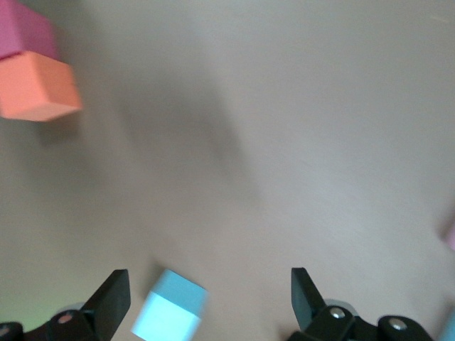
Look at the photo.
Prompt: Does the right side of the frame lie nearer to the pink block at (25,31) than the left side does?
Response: No.

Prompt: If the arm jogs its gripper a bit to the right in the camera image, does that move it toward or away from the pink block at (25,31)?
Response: Away from.

